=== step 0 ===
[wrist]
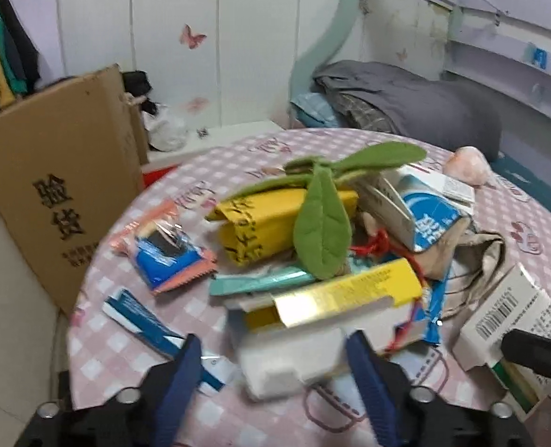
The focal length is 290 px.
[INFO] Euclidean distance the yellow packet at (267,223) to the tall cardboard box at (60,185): 75.4 centimetres
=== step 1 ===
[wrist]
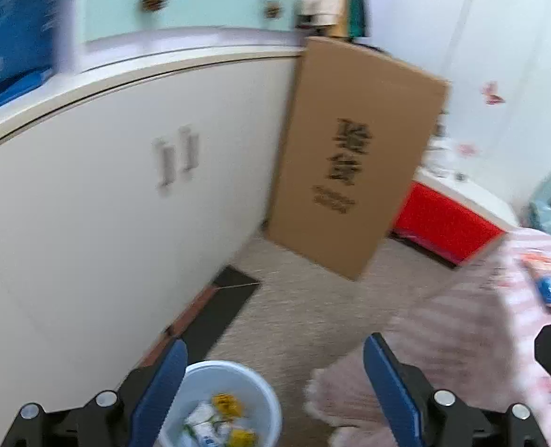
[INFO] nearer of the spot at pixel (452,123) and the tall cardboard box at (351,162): the tall cardboard box at (351,162)
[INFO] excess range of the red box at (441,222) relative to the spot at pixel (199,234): 42.9 centimetres
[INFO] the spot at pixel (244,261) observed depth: 111.6 centimetres
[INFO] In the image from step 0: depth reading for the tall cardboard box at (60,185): 63.3 centimetres
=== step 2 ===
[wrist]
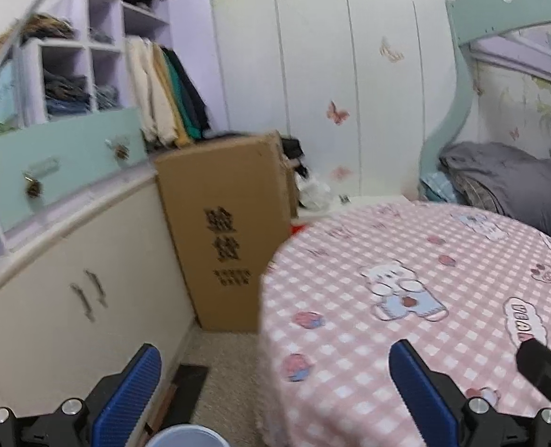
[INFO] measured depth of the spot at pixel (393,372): 9.6 centimetres
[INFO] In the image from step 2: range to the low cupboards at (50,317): 49.0 centimetres
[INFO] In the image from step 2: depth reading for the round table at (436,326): 24.6 centimetres
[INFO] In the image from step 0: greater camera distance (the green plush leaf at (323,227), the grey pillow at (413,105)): the grey pillow
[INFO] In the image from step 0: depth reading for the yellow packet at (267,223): 17.0 centimetres
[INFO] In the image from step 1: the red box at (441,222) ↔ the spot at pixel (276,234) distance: 76.1 centimetres
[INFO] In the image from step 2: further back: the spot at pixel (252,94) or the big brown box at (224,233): the spot at pixel (252,94)
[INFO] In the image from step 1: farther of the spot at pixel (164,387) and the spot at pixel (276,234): the spot at pixel (276,234)
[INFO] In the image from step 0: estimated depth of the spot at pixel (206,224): 23.4 centimetres
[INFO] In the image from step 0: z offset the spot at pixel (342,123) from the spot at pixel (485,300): 107.4 centimetres
